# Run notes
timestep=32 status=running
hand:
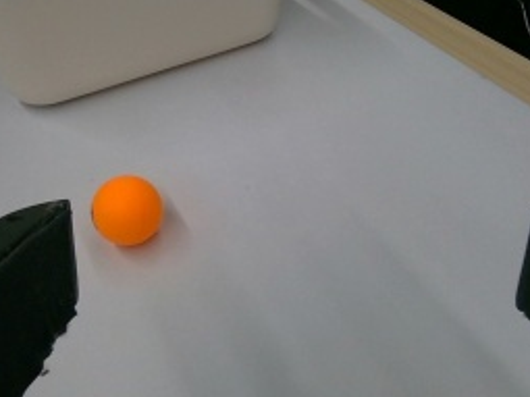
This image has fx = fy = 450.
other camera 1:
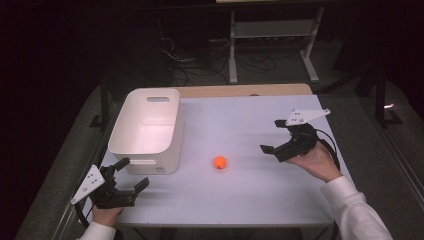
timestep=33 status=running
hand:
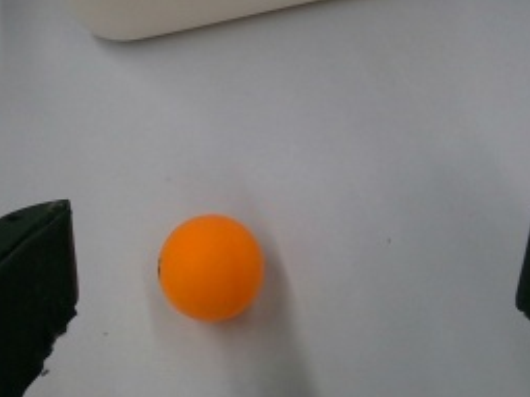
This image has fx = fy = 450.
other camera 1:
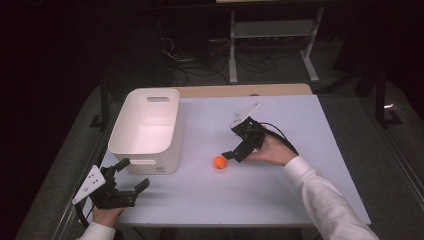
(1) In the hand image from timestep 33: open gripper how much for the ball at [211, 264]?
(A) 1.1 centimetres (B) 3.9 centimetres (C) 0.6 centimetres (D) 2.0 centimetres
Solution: B
